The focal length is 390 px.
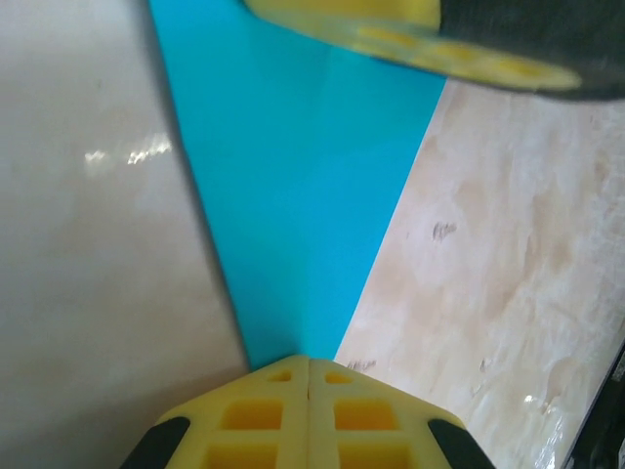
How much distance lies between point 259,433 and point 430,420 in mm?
28

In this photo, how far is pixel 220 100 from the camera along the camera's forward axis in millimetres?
74

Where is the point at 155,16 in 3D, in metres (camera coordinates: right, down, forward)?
(-0.025, -0.037, 0.064)

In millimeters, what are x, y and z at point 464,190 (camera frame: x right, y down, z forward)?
(55, -17, 134)

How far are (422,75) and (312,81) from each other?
0.137ft

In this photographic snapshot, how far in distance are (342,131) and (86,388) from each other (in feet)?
0.250

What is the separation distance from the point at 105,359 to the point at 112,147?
0.037 metres

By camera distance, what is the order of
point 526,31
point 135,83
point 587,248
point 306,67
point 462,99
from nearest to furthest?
point 526,31
point 135,83
point 306,67
point 462,99
point 587,248

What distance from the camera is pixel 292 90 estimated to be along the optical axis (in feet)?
0.277

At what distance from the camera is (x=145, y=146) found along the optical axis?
67 millimetres

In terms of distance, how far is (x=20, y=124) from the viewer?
5.6 cm

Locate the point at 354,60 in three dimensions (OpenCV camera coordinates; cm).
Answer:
(1.2, -4.3, 9.3)

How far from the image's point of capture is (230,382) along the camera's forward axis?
0.250 feet

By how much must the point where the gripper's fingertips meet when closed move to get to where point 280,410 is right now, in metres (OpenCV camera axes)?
(-0.005, -0.003, -0.024)

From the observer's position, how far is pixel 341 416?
7.1 cm

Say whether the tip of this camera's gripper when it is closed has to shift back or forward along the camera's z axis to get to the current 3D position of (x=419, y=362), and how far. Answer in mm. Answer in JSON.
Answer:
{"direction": "forward", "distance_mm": 36}

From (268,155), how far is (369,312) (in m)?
0.054

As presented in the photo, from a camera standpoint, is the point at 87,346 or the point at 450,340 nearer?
the point at 87,346

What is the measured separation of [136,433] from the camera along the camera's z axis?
0.072m

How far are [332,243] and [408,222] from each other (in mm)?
31

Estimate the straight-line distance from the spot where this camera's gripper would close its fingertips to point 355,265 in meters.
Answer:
0.031

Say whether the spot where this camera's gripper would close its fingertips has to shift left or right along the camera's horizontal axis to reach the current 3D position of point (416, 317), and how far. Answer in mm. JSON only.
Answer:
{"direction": "right", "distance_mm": 35}

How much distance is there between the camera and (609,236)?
262 millimetres

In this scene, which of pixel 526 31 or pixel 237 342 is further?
pixel 237 342

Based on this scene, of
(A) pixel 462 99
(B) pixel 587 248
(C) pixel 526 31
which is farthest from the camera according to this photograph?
(B) pixel 587 248

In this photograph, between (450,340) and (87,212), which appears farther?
(450,340)

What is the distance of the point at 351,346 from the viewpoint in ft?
0.350
